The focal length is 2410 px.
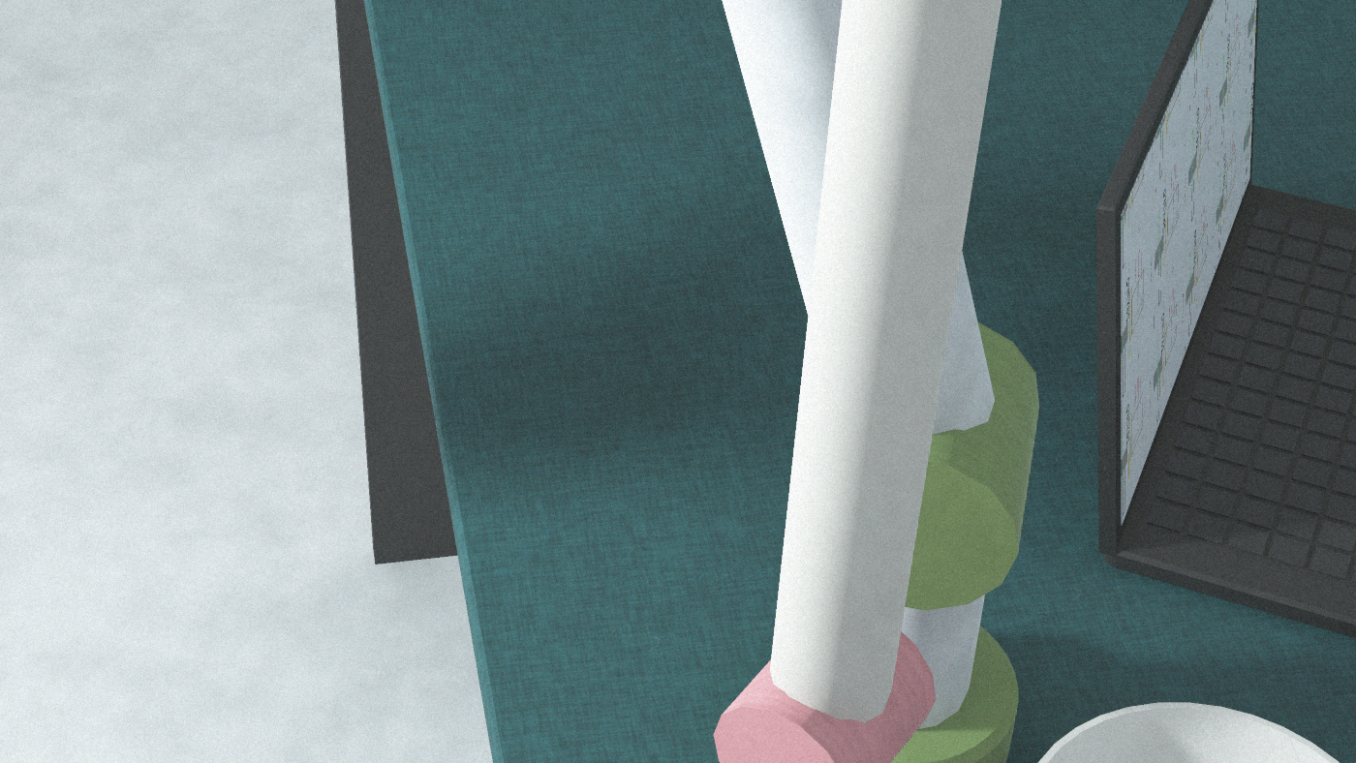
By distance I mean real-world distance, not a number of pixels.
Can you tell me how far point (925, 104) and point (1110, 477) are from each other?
0.488 meters

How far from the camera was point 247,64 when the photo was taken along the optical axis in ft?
8.580

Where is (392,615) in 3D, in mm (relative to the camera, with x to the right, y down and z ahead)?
(-238, 195, 2010)

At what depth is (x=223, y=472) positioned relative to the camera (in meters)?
2.133

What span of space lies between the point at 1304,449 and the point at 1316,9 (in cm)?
42.6

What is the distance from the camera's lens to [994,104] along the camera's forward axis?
54.73 inches

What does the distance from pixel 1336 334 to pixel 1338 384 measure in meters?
0.040

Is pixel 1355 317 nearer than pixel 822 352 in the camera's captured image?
No

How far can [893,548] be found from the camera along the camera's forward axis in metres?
0.732

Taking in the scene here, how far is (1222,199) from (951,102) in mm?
648

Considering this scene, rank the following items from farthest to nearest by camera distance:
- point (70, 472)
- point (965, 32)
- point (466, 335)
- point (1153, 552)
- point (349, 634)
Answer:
point (70, 472)
point (349, 634)
point (466, 335)
point (1153, 552)
point (965, 32)

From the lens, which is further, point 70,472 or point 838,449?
point 70,472

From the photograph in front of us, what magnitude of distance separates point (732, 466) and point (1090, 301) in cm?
23.1

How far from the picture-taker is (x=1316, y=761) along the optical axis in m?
0.972

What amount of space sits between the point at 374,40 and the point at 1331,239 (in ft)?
1.841

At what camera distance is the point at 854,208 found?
2.124ft

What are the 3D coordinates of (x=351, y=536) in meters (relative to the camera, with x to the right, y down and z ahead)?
(-0.282, 0.134, 2.078)

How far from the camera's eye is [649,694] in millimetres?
1042

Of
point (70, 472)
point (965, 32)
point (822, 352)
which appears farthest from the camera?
point (70, 472)

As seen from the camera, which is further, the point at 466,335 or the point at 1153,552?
the point at 466,335

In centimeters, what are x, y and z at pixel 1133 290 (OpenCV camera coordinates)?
(19.8, -3.9, 104.5)

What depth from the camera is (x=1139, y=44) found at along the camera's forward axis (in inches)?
56.82

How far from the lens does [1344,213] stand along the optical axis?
51.26 inches
